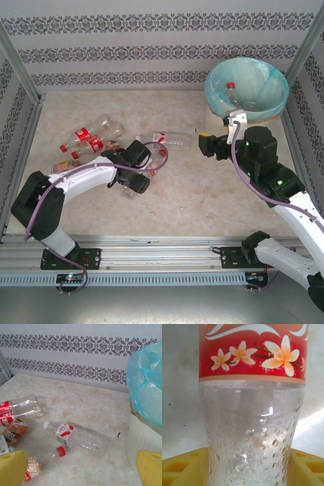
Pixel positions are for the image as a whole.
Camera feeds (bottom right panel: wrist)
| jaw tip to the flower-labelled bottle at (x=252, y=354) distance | 67mm |
